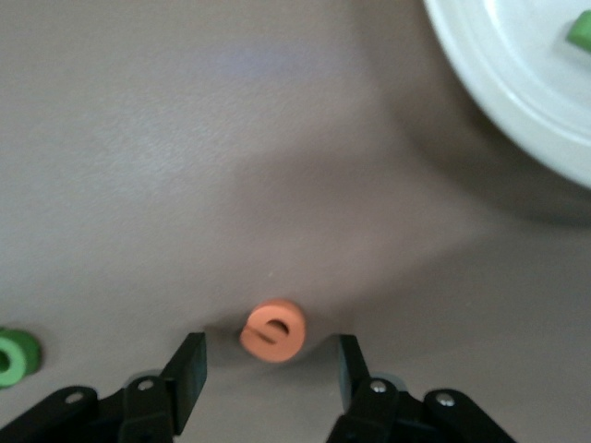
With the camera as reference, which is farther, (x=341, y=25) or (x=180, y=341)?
(x=180, y=341)

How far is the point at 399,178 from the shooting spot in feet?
0.462

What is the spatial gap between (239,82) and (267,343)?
10.6 cm

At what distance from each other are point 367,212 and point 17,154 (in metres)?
0.148

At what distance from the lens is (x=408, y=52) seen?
0.131 m

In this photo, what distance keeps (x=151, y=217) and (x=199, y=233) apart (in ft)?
0.069

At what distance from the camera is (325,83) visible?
0.136 metres

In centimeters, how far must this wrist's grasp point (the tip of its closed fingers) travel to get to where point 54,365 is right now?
10.3

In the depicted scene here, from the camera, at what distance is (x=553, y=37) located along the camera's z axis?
124 mm

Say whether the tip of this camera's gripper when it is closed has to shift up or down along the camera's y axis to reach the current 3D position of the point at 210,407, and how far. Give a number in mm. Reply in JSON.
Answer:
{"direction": "down", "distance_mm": 26}

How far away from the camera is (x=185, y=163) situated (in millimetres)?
145

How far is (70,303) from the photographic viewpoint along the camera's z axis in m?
0.159

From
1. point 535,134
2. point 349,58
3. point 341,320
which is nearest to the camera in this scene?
point 535,134

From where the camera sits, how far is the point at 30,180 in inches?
5.90

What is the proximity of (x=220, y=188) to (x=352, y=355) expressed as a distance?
3.29 inches

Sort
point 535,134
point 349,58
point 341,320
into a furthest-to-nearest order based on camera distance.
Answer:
point 341,320
point 349,58
point 535,134

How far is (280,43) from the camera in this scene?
135mm

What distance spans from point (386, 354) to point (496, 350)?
0.047 metres

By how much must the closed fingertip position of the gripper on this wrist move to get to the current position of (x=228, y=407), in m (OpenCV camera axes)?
(-0.021, 0.026, 0.001)

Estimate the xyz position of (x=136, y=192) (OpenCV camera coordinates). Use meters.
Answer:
(-0.067, -0.013, 0.148)

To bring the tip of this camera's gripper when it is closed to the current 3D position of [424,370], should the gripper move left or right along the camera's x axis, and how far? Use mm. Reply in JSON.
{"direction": "right", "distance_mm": 66}

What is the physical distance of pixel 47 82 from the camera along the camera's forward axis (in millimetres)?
142

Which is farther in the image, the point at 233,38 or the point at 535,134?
the point at 233,38

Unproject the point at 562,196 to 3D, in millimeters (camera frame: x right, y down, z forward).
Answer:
(103, -10, 138)

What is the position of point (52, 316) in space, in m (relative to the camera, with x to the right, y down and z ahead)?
(-0.112, 0.042, 0.161)

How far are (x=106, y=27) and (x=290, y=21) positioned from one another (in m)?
0.071
